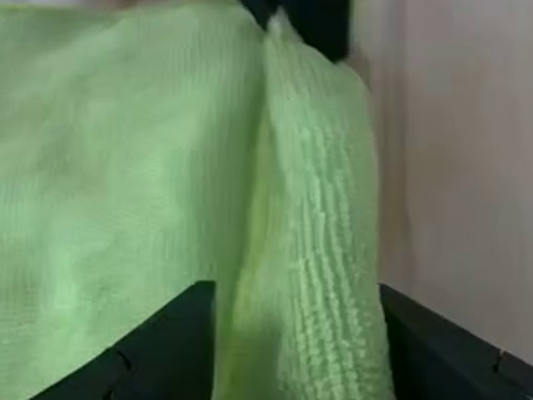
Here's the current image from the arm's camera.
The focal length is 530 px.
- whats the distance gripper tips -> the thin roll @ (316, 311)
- 1.2 centimeters
